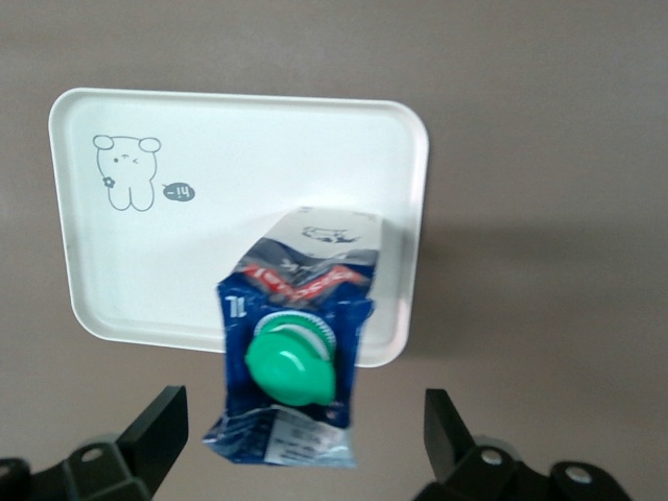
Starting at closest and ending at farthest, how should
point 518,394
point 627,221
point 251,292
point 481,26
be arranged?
point 251,292 → point 481,26 → point 627,221 → point 518,394

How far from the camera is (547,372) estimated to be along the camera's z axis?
348 mm

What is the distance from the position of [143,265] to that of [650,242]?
16.63 inches

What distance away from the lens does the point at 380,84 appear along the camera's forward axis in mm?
307

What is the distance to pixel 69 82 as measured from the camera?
0.333m

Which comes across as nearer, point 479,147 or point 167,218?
point 479,147

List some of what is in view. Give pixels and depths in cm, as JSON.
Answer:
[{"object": "tray", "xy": [241, 188], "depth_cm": 33.3}, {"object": "carton", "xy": [297, 314], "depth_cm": 16.7}]

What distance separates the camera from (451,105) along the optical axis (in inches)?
12.02

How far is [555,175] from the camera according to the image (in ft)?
1.013

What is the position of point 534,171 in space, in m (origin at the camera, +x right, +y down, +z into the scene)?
(0.153, -0.062, 0.310)

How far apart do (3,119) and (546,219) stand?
0.464 m

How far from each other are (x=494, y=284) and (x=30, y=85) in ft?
1.387

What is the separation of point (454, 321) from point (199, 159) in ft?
0.834

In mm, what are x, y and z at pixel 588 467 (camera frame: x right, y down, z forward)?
(61, 52, 97)

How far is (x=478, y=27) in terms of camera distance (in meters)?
0.291

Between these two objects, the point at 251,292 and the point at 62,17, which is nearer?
the point at 251,292

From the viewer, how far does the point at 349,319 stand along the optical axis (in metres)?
0.170

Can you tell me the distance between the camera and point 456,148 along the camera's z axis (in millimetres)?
312
